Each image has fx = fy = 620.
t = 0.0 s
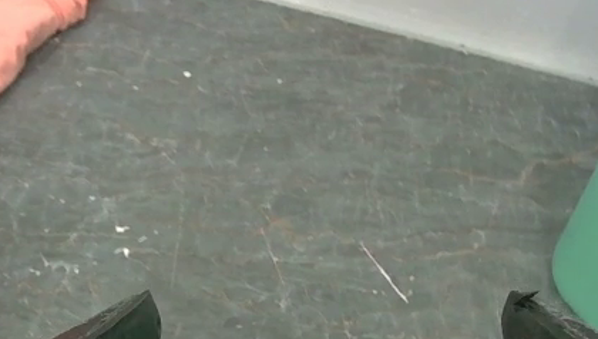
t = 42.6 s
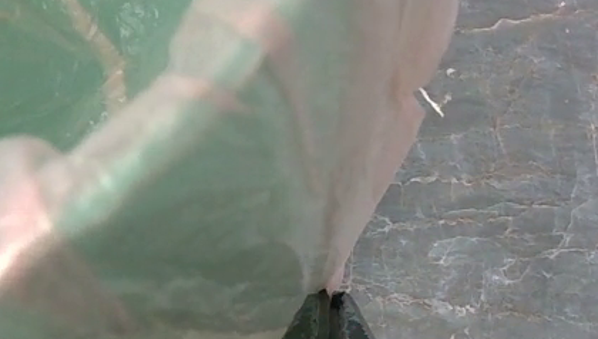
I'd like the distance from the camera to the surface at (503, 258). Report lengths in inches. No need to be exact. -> 11 in
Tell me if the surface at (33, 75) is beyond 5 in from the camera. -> yes
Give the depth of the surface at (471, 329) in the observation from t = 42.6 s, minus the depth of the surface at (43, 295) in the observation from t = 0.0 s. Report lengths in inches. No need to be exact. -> -9 in
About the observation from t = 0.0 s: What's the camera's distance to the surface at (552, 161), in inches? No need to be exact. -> 23 in
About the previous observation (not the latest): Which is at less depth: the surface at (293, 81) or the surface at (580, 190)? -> the surface at (580, 190)
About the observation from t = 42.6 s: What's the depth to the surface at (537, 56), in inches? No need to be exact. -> 12 in
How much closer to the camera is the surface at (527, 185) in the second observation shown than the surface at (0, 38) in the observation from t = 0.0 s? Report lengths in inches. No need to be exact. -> 14 in
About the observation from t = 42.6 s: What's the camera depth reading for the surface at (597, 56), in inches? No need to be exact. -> 12 in
